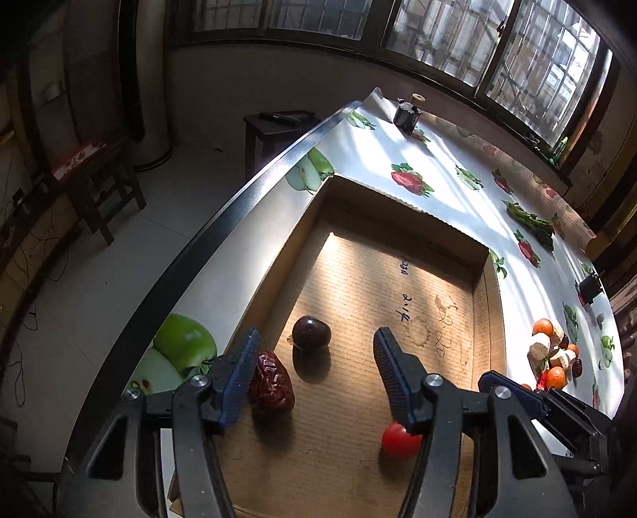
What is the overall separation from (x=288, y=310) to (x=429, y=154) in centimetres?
45.6

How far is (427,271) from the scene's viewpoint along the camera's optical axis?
0.24 metres

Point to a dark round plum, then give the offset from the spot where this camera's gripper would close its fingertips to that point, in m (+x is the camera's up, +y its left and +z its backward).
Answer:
(311,333), offset (-0.008, 0.004, -0.028)

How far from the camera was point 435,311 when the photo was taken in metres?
0.21

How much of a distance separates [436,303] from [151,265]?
3.874 ft

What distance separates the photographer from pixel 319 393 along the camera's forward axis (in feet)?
0.51

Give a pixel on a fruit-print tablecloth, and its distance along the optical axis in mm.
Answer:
(446, 159), 448 mm

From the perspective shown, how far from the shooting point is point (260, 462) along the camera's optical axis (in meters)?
0.12

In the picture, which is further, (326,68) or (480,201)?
(326,68)

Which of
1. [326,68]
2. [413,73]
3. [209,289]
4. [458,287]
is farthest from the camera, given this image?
[326,68]

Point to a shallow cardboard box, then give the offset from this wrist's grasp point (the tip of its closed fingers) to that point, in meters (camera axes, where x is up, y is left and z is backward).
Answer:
(488, 319), offset (-0.016, -0.171, -0.067)

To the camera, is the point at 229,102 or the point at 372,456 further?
the point at 229,102

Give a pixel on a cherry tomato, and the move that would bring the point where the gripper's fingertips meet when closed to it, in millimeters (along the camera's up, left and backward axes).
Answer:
(398, 440), offset (-74, -52, 10)

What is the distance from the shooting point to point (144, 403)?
6.1 cm

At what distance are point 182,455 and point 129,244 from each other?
4.467 feet

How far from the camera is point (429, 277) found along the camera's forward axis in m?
0.23

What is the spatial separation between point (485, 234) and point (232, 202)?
359mm

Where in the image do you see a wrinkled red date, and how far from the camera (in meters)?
(272, 385), 0.130 meters

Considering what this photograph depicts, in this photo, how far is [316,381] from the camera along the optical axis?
15.9cm

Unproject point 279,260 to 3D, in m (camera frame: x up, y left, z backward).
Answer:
(0.006, 0.027, -0.175)

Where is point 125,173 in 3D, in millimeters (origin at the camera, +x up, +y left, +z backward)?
(569, 1159, -1056)

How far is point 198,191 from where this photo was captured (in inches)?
51.10
